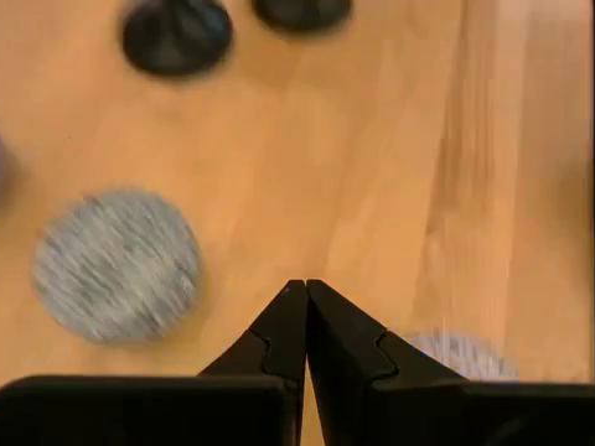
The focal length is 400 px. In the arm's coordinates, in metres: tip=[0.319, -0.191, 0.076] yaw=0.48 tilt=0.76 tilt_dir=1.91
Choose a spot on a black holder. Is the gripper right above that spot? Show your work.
Black holder: at (177, 30)
Spot straight below the gripper: (264, 338)
Offset right in the image: about -0.053 m
Offset up in the image: about 0.167 m
Image right, in the arm's axes = (cos(yaw), sin(yaw)) = (cos(0.48), sin(0.48)) = (0.887, 0.462)
Image up, in the arm's axes = (-sin(yaw), cos(yaw)) = (-0.462, 0.887)
Move = offset right * image right + offset up * image up = -0.053 * (0.887, 0.462) + 0.167 * (-0.462, 0.887) = (-0.124, 0.124) m
Target = tip + move = (0.319, -0.191) + (-0.124, 0.124) = (0.195, -0.067) m
Distance to move = sqrt((-0.124)^2 + 0.124^2) = 0.175 m
Lined up (within 0.02 m)? 0.175 >= 0.02, so no
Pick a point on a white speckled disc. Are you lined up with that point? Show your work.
White speckled disc: at (117, 252)
Spot straight below the gripper: (264, 338)
Offset right in the image: about -0.062 m
Offset up in the image: about 0.026 m
Image right, in the arm's axes = (cos(yaw), sin(yaw)) = (cos(0.48), sin(0.48)) = (0.887, 0.462)
Image up, in the arm's axes = (-sin(yaw), cos(yaw)) = (-0.462, 0.887)
Move = offset right * image right + offset up * image up = -0.062 * (0.887, 0.462) + 0.026 * (-0.462, 0.887) = (-0.067, -0.006) m
Target = tip + move = (0.319, -0.191) + (-0.067, -0.006) = (0.252, -0.197) m
Distance to move = sqrt((-0.067)^2 + (-0.006)^2) = 0.067 m
Lined up (within 0.02 m)? 0.067 >= 0.02, so no
